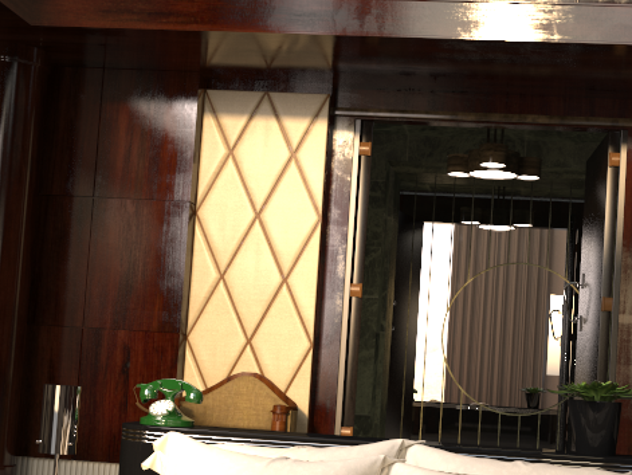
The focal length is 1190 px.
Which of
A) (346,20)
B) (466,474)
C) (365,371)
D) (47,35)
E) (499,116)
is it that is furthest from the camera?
(365,371)

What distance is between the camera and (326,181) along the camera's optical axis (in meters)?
5.62

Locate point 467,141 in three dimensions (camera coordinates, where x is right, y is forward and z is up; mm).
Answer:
(905, 7084, 571)

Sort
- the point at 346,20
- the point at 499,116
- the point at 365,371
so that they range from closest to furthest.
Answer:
the point at 346,20
the point at 499,116
the point at 365,371

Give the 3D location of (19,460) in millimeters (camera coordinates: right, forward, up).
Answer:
(-1366, 5538, -1033)

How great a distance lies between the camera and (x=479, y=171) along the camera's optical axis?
6.25 meters

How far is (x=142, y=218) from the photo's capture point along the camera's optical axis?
5568 mm

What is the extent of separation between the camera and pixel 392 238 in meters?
7.28

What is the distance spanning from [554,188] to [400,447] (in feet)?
14.9

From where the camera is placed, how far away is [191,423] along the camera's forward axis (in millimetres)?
3344

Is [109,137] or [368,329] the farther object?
[368,329]

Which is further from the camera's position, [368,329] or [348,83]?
[368,329]

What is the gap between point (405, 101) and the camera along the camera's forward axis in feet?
18.6

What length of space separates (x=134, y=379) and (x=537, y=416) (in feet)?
9.05

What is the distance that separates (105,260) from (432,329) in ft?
8.06

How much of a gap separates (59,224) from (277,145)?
1.08m

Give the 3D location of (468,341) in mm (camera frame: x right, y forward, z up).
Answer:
(940, 7247, -638)

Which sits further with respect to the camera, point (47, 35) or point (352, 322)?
point (352, 322)

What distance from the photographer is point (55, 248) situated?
5622 millimetres

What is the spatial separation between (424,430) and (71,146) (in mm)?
2872

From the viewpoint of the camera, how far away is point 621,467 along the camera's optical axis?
304cm

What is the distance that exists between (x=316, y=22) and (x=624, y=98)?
5.16 feet

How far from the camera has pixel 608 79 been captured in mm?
5194
